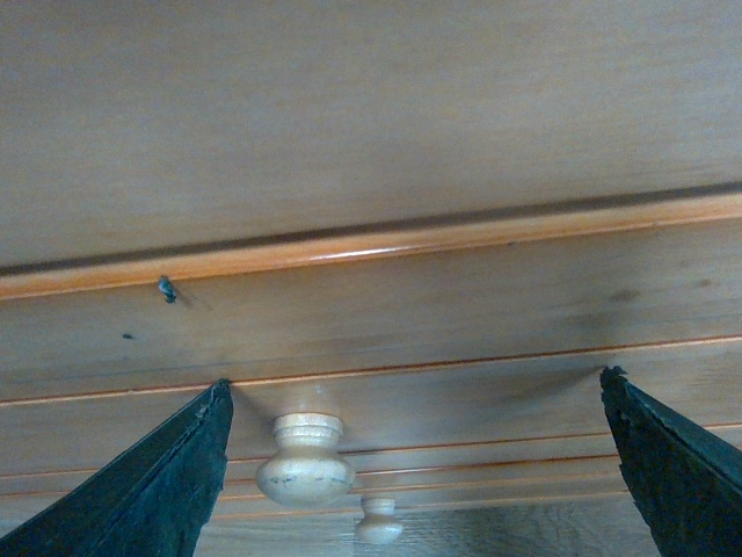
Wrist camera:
Q1. Figure out the distance from the fingertips to the drawer knob seen at (x=304, y=460). Measure in metres. Return JSON.
A1. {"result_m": 0.030}

